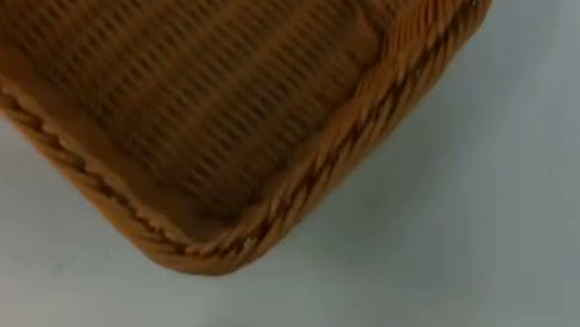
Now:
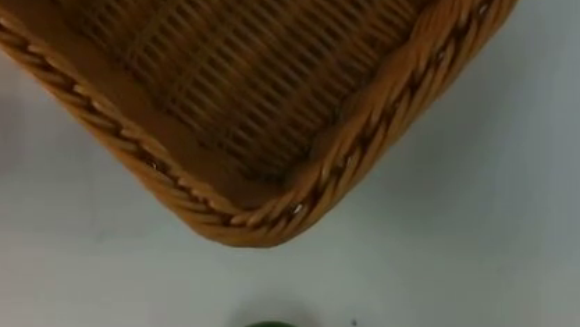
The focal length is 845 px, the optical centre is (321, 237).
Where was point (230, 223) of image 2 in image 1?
[184, 252]
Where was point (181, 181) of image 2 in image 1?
[139, 213]
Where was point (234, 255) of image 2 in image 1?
[186, 289]
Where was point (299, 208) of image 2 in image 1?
[249, 240]
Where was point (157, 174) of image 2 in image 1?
[117, 206]
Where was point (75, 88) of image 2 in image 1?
[43, 127]
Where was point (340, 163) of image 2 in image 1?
[287, 200]
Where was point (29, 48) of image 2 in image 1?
[2, 90]
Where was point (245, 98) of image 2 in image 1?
[201, 144]
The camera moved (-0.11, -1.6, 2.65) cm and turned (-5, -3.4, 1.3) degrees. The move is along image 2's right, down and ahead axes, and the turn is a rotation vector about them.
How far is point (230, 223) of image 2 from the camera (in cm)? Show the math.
Same point in image 1: (184, 252)
Lens distortion: small
Corrected for the turn = (184, 252) rotated by (5, 3.4, -1.3) degrees = (234, 181)
Disparity in y = 181 - 223 = -42 px
Pixels from centre = 181 - 237 = -56 px
Depth = (focal length * move down - pixels from centre * move ahead) / disparity = (845 * (-1.6) - (-56) * 2.65) / (-42) = (-1352 - (-148.4)) / (-42) = -1203.6 / (-42) = 28.7 cm
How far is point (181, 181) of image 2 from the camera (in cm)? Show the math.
Same point in image 1: (139, 213)
Lens distortion: small
Corrected for the turn = (139, 213) rotated by (5, 3.4, -1.3) degrees = (189, 143)
Disparity in y = 143 - 181 = -38 px
Pixels from centre = 143 - 237 = -94 px
Depth = (focal length * move down - pixels from centre * move ahead) / disparity = (845 * (-1.6) - (-94) * 2.65) / (-38) = (-1352 - (-249.1)) / (-38) = -1102.9 / (-38) = 29.0 cm
